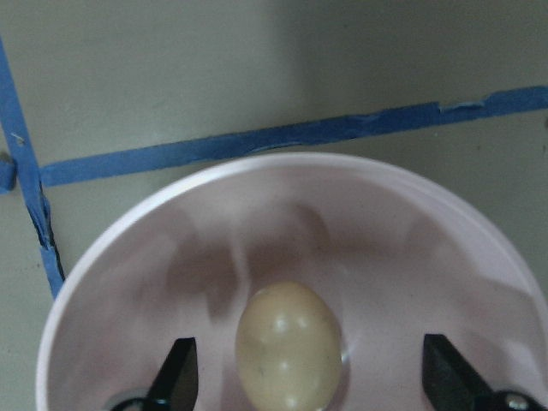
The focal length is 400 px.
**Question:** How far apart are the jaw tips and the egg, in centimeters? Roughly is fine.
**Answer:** roughly 2 cm

